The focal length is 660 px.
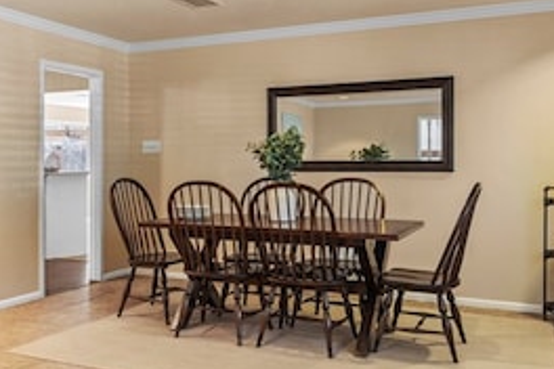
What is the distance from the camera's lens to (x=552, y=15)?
16.7 feet

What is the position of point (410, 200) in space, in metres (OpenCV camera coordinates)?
(1.04, 0.12, 5.51)

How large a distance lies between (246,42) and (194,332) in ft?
9.18

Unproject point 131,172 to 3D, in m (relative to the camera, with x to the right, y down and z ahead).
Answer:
(-1.46, -0.12, 6.43)

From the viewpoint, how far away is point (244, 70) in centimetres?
602

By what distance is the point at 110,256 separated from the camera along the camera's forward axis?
6359 mm

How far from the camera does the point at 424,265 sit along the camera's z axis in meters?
5.52

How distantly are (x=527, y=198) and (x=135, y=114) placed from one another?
358 cm

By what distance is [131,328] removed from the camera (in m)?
4.43

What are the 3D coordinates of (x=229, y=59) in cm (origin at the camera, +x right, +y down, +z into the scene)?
(-46, -116, 607)

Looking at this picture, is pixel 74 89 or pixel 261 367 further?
pixel 74 89

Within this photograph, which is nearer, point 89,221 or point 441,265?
point 441,265

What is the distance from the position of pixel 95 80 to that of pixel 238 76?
1356 mm

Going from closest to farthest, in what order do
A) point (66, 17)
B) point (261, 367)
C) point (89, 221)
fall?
1. point (261, 367)
2. point (66, 17)
3. point (89, 221)

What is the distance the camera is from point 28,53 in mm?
5128

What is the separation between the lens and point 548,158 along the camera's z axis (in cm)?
514

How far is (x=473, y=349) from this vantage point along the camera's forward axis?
165 inches

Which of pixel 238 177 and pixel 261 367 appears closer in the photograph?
pixel 261 367

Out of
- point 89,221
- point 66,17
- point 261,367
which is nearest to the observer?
point 261,367

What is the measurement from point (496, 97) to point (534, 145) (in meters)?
0.45

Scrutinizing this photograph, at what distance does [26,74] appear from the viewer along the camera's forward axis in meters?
5.10

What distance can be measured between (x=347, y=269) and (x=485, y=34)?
2.32 metres

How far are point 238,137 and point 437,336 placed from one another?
2539mm
